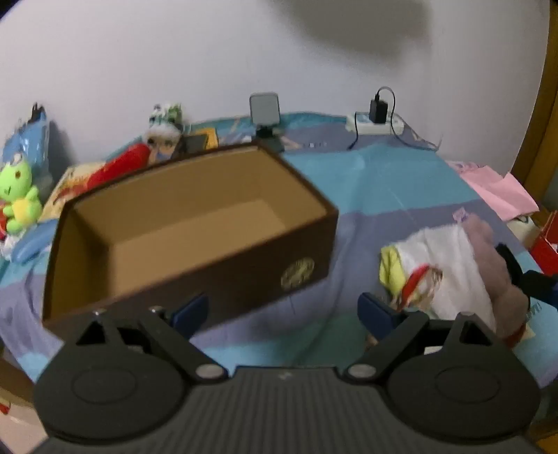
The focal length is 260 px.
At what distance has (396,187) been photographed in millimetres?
431

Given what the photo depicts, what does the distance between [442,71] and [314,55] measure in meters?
0.441

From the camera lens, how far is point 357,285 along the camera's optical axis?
10.76 inches

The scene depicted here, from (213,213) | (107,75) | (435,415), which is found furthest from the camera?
(107,75)

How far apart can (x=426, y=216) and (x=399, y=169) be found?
147 millimetres

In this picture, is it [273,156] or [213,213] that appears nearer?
[273,156]

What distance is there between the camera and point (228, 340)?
0.219m

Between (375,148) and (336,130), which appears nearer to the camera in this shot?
(375,148)

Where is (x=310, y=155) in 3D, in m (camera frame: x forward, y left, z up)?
(0.522, -0.047, 0.158)

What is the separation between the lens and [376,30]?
20.43 inches

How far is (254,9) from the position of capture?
1.479 feet

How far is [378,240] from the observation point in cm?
32.8

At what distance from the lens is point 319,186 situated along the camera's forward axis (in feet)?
1.405

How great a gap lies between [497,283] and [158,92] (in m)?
0.755

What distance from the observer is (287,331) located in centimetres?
22.7

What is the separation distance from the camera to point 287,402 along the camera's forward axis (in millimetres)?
48

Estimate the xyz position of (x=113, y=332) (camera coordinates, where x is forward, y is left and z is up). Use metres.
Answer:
(0.066, 0.057, -0.033)

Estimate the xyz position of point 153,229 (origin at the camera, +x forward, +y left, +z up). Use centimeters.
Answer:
(32.2, 18.2, 0.3)

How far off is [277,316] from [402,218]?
24.6cm

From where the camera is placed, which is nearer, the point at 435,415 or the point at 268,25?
the point at 435,415

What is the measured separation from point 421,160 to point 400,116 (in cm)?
28.2

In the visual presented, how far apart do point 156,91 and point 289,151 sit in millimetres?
389

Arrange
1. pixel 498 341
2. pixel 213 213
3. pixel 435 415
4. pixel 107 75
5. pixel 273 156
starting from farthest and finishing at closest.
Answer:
1. pixel 107 75
2. pixel 213 213
3. pixel 273 156
4. pixel 498 341
5. pixel 435 415
